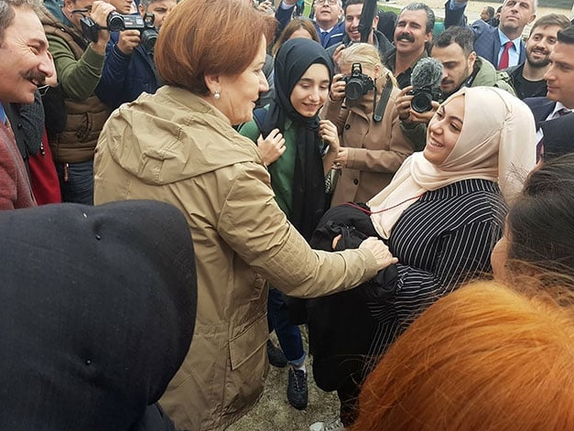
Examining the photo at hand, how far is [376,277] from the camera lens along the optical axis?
1507 mm

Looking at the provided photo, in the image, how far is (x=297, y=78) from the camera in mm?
2241

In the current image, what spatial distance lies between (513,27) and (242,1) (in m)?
4.70

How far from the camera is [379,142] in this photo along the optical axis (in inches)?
102

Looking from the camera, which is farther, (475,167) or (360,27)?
(360,27)

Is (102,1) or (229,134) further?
(102,1)

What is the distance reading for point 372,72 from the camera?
2755 millimetres

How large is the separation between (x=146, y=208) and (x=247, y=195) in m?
0.56

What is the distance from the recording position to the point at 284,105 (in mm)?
2271

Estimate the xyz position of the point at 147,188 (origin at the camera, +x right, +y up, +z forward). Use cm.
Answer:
(-40, 8, 125)

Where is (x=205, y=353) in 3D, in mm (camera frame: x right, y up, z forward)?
(-258, -437, 1368)

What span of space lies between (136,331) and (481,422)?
48cm

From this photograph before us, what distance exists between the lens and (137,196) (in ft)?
4.17

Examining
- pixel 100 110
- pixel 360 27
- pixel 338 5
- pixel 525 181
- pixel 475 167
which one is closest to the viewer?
pixel 525 181

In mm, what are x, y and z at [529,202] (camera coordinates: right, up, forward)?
(631, 33, 1128)

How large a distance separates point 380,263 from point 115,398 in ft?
3.56

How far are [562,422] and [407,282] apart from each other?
952 millimetres

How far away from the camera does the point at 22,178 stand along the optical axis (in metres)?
1.35

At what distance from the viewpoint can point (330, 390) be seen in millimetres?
1860

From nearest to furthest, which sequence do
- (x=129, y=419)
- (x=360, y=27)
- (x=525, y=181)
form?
1. (x=129, y=419)
2. (x=525, y=181)
3. (x=360, y=27)

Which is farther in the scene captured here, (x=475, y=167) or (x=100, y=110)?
(x=100, y=110)

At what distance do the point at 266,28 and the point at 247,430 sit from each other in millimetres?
1960

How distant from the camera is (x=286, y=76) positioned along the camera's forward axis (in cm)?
229
